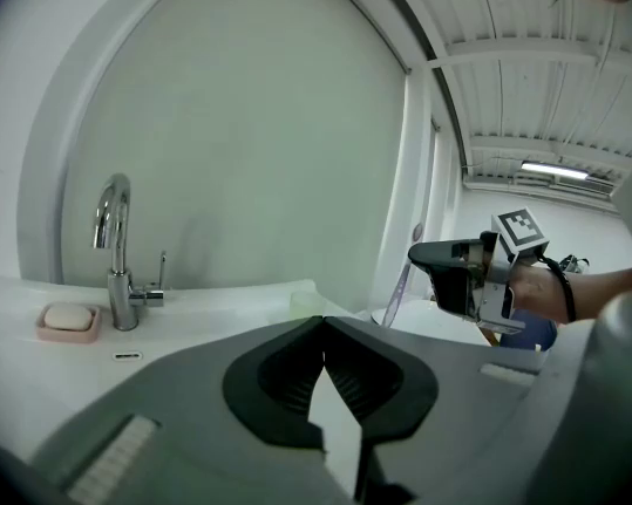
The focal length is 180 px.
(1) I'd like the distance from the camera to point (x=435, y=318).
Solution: about 111.7 cm
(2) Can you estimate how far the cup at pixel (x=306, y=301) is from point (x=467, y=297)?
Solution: about 29.5 cm
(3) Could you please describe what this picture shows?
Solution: A gripper with black fingers points toward a white sink area with a tap and a bar of soap, while a person's arm with another gripper device reaches in from the right.
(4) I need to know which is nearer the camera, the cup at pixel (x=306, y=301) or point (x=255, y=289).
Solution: the cup at pixel (x=306, y=301)
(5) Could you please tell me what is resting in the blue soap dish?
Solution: The soap dish is actually pink, and it holds a white bar of soap.
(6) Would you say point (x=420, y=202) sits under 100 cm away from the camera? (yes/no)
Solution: no
